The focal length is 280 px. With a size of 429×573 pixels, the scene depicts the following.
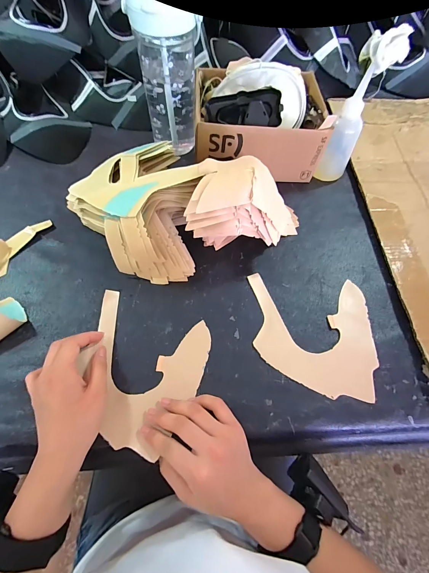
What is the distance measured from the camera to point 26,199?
440 millimetres

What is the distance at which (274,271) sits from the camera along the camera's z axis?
0.404 metres

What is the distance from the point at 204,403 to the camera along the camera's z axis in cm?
29.7

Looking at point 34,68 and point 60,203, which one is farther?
point 34,68

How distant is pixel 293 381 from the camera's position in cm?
33.3

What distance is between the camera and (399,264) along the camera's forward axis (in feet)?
1.327

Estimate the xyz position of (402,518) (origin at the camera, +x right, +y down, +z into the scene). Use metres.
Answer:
(0.624, 0.768, 0.914)

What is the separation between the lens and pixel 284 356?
13.63 inches

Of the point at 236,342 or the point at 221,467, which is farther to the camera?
the point at 236,342

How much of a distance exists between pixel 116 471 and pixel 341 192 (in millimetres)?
624

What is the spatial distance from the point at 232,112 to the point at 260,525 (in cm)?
52.3

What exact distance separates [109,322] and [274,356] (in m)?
0.215

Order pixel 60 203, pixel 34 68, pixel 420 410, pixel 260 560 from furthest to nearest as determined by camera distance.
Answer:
pixel 34 68 > pixel 60 203 > pixel 420 410 > pixel 260 560

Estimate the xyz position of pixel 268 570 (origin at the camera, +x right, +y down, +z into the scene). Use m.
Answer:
(0.043, 0.224, 0.218)

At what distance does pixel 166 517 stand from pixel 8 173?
57.5cm

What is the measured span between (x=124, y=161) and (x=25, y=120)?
263mm

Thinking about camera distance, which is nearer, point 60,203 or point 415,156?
point 60,203

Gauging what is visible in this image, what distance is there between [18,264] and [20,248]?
0.080ft

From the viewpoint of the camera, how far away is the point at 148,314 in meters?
0.366

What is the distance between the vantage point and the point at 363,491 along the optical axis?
93.3 cm

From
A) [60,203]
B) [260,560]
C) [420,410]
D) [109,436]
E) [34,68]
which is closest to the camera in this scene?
[260,560]

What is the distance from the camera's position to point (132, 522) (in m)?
0.364

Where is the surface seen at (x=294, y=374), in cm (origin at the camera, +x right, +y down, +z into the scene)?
(9.8, 10.7, 33.7)
